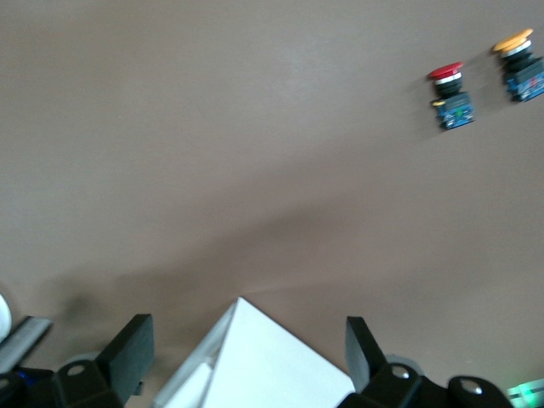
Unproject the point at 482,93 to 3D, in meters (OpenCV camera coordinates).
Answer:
(0.281, -0.151, 0.440)

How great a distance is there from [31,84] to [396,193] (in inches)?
22.08

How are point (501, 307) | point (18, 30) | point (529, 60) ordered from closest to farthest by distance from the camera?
1. point (529, 60)
2. point (18, 30)
3. point (501, 307)

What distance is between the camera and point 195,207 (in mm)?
512

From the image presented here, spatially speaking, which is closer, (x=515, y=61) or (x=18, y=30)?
(x=515, y=61)

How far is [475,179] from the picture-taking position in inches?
18.54

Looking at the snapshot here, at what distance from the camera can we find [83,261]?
55.1 cm

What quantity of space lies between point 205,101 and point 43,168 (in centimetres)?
28.2

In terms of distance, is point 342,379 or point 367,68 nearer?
point 367,68

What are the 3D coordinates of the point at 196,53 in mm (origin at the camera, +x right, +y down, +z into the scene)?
(-107, -209, 452)

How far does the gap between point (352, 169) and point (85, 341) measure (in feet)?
1.84

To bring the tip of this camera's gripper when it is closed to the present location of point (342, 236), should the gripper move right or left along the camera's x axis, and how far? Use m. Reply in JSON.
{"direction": "right", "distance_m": 0.117}

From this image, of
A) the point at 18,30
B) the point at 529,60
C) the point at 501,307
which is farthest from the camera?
the point at 501,307

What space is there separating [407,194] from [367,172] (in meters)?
0.07

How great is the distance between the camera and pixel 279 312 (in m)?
0.55

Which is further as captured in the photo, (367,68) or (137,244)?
(137,244)

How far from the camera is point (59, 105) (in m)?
0.48

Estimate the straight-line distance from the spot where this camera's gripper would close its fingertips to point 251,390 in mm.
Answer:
274

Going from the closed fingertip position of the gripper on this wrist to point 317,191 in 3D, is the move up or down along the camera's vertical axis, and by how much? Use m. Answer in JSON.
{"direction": "up", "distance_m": 0.080}

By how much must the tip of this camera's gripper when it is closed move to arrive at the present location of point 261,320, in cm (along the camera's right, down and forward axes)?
(-1.0, 12.5, 36.6)

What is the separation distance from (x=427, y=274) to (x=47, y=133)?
24.64 inches

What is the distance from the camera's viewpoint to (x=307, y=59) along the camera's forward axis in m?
0.45

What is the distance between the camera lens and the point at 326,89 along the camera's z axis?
453 millimetres

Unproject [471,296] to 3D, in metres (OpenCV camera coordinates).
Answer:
(0.314, 0.145, 0.519)

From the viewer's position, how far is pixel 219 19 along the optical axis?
43.9cm

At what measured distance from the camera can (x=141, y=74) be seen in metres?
0.46

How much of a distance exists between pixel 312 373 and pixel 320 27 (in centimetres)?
49.9
